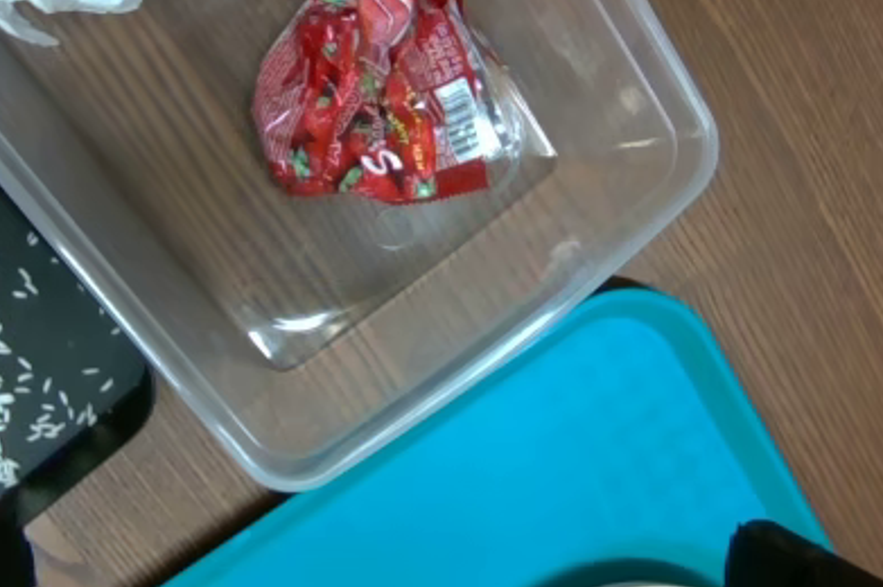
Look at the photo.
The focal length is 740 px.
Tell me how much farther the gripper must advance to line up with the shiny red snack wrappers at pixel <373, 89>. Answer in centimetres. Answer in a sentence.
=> Along the gripper's pointing direction, the shiny red snack wrappers at pixel <373, 89> lies ahead of the fingertips by 22.0 centimetres.
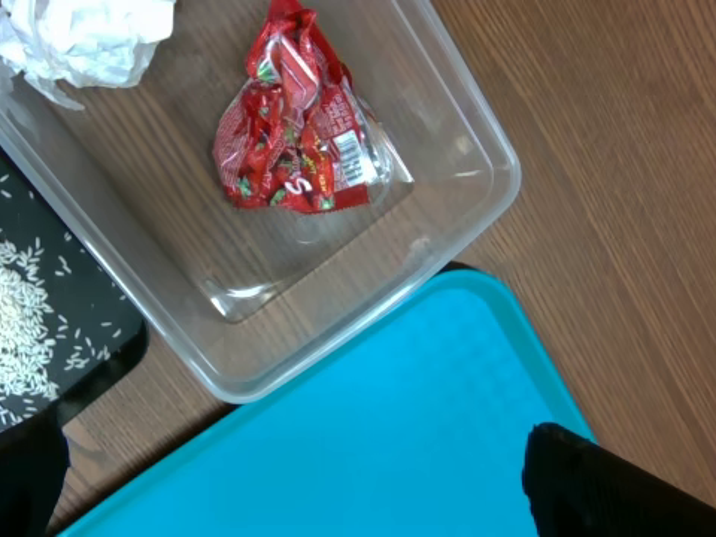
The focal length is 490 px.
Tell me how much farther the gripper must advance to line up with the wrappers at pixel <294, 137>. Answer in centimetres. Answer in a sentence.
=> Along the gripper's pointing direction, the wrappers at pixel <294, 137> lies ahead of the fingertips by 22.0 centimetres.
